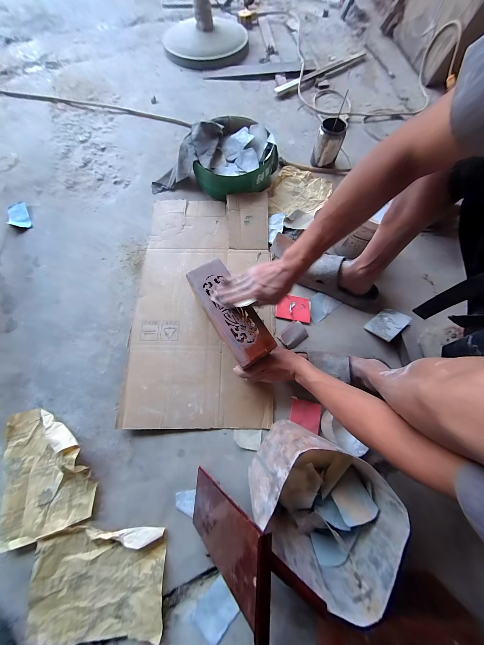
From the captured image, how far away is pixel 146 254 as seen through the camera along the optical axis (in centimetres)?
63.7

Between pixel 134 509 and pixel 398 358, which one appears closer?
pixel 134 509

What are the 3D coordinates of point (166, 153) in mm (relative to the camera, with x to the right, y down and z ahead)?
(-288, -641, 775)

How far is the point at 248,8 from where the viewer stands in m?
1.05

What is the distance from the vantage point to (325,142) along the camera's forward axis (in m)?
0.67

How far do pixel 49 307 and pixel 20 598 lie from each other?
0.64m

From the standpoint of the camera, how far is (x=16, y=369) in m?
0.54

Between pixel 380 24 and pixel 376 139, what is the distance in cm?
69.8

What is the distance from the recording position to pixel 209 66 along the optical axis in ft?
2.92

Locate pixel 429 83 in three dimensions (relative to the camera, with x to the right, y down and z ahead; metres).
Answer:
(0.753, -0.960, 0.821)

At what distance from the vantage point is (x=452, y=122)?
0.21m

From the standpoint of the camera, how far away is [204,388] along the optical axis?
20.75 inches

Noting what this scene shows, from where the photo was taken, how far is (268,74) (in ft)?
2.92

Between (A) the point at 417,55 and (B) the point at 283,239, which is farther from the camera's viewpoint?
(A) the point at 417,55

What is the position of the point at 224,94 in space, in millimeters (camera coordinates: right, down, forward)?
(-73, -976, 875)

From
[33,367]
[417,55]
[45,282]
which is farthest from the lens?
[417,55]

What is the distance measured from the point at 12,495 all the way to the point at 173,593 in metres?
0.41

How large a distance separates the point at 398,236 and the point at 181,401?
61.5 centimetres

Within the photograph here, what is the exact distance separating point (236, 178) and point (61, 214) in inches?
23.78

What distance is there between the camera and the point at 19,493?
17.96 inches

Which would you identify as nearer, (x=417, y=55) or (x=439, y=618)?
(x=439, y=618)

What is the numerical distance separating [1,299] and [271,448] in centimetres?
84.8

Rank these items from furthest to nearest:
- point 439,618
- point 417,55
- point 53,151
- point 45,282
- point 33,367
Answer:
point 417,55, point 53,151, point 45,282, point 33,367, point 439,618
